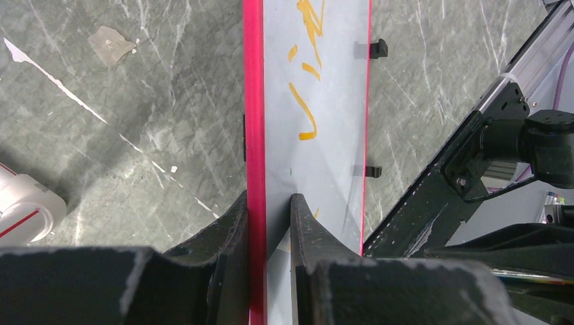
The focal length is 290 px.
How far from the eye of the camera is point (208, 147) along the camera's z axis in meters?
0.316

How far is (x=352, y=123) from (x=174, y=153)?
7.23 inches

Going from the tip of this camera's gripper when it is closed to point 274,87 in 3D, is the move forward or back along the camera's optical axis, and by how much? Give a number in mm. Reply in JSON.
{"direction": "back", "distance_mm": 30}

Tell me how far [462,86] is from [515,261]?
33.9cm

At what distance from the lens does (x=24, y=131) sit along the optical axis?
0.258 m

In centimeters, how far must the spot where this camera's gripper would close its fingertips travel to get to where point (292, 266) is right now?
4.0

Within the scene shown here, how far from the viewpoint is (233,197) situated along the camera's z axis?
1.092ft

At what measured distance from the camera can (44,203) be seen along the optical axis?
24.2cm

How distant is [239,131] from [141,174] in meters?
0.110

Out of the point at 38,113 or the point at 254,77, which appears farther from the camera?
the point at 38,113

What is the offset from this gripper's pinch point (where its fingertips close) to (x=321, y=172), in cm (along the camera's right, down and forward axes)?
(2.9, -1.2, 4.1)

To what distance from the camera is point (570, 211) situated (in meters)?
0.201

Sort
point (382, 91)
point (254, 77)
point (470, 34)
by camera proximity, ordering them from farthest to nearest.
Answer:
point (470, 34) > point (382, 91) > point (254, 77)

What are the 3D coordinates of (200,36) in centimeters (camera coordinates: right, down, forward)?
(-8.9, -13.2, 29.9)

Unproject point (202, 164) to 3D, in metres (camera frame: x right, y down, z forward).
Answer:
(-0.090, 0.001, 0.316)

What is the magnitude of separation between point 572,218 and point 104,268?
0.896 ft

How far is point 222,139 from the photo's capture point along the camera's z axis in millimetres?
320

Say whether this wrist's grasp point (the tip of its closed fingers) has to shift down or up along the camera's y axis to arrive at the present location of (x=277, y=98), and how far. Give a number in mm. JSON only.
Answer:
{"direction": "up", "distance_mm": 45}

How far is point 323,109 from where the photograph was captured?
0.190m

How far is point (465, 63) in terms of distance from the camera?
435 mm

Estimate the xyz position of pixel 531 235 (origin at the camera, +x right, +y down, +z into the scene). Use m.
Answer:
(0.169, 0.049, 0.199)

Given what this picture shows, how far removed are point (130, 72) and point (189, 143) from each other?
0.088 m

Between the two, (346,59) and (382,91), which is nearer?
(346,59)

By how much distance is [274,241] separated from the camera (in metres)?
0.125

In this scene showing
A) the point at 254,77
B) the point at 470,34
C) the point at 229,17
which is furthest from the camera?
the point at 470,34

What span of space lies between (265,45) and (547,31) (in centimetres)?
60.8

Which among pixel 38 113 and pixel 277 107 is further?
pixel 38 113
